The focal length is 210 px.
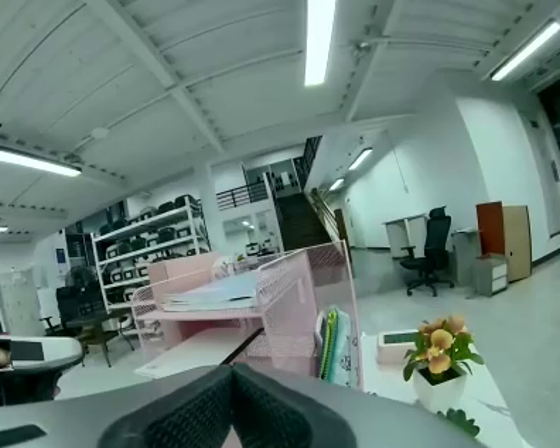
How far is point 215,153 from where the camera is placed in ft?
10.768

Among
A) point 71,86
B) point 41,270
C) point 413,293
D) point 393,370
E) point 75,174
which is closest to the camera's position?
point 393,370

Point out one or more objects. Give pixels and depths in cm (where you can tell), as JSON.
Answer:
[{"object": "notebook", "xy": [208, 296], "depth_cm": 30.0}, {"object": "organizer", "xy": [301, 290]}]

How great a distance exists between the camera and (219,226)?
316.4 centimetres

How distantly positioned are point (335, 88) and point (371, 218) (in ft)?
11.595

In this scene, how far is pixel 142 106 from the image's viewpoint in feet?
6.003

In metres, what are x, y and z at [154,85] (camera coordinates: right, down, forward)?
(-1.169, -1.448, 1.764)

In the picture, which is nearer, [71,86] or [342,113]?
[71,86]

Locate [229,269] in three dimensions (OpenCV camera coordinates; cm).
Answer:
(-13.6, 12.3, 56.1)

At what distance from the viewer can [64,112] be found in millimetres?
1423

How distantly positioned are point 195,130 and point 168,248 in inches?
70.58

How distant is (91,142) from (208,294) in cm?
305.4

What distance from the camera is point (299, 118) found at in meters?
3.248

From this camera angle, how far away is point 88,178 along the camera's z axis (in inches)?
95.25

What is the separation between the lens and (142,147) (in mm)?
2641

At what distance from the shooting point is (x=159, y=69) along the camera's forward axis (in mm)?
1431

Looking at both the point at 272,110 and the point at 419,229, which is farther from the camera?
the point at 419,229

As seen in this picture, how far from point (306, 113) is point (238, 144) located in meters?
1.132
